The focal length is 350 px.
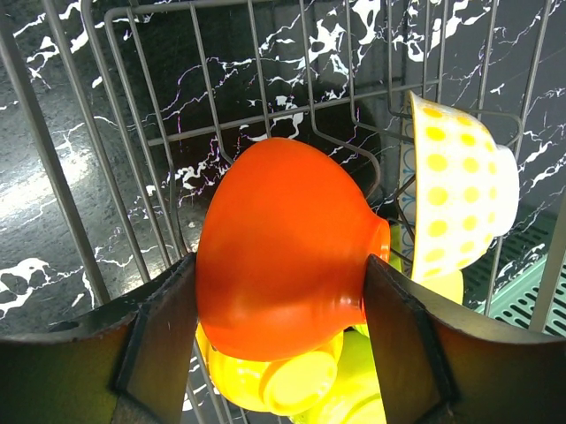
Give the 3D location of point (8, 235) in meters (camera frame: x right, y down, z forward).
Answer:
(-0.160, 0.011, 0.197)

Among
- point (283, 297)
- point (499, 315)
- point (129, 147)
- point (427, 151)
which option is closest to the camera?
point (283, 297)

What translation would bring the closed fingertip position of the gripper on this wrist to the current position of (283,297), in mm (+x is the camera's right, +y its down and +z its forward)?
(1, 10, -23)

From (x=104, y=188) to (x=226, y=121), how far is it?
0.279ft

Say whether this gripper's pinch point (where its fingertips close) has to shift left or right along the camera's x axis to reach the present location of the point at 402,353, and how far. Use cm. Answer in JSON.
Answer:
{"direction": "right", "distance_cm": 3.4}

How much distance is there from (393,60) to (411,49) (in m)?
0.017

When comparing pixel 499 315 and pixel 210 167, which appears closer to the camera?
pixel 210 167

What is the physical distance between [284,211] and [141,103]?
124 mm

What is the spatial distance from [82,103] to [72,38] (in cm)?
3.2

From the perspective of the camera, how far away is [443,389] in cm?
7.2

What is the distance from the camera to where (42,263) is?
21.0 cm

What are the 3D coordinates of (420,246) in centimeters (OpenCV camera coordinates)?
(6.4, 1.5, 16.4)

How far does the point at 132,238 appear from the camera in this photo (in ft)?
0.728

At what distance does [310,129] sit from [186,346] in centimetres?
17.3

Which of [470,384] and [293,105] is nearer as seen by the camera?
[470,384]

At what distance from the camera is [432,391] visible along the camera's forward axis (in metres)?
0.077

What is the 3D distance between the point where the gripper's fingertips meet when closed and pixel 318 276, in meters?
0.024

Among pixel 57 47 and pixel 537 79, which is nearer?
pixel 57 47

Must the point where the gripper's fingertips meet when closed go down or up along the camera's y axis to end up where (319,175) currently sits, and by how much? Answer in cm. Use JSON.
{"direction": "up", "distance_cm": 3.6}

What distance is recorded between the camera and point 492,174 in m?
0.175

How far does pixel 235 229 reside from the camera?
5.05 inches

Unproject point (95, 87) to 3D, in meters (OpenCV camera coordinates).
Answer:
(-0.104, -0.070, 0.187)

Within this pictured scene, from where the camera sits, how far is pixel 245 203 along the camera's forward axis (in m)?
0.130

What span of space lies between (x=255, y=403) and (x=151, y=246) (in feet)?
0.407

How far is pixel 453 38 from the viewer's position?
262mm

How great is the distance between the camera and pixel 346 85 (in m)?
0.243

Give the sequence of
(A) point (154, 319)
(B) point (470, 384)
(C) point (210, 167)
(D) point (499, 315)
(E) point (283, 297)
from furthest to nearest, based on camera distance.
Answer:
(D) point (499, 315) > (C) point (210, 167) > (E) point (283, 297) > (A) point (154, 319) > (B) point (470, 384)
